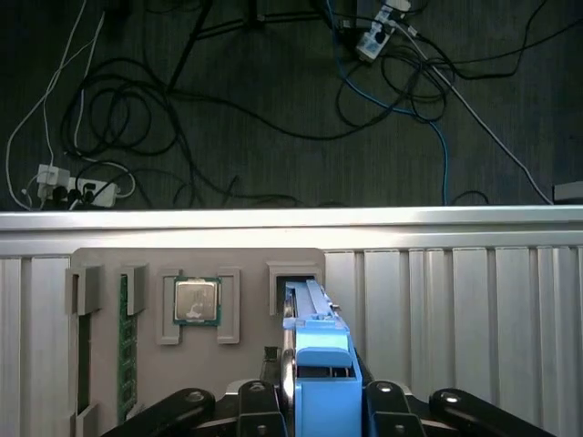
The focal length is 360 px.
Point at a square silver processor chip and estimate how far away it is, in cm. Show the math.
Location: (198, 301)
Edge pixels: (196, 279), (196, 322)
Size in the image = 322 - 279 = 43 px
Real size: about 3.4 cm
Distance = focal length * real size / size in the image = 360 * 3.4 / 43 = 28.5 cm
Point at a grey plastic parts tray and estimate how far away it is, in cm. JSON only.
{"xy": [247, 264], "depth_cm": 29.6}
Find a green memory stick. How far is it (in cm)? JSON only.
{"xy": [124, 338], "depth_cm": 27.0}
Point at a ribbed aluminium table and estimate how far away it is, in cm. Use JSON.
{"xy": [455, 310], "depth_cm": 31.4}
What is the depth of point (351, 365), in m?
0.119
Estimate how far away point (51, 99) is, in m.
1.117
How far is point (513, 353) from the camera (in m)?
0.315
